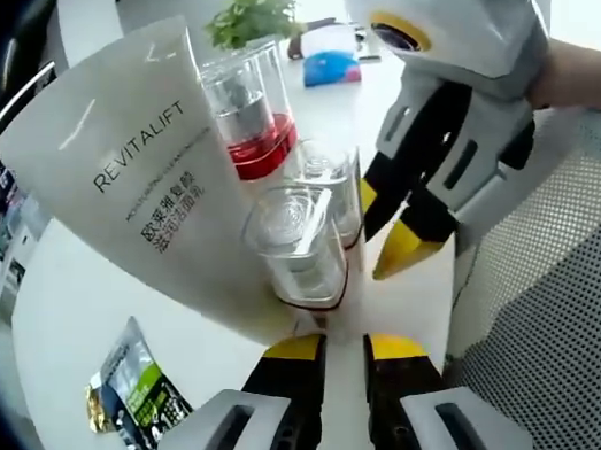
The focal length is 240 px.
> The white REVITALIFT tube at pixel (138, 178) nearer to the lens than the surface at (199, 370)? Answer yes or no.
Yes
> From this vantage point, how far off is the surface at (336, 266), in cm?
8.6 cm
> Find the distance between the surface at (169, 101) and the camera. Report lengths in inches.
2.0 in
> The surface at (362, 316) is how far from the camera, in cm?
16.2 cm
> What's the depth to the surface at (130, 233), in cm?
4.7 cm
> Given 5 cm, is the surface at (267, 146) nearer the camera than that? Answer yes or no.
No
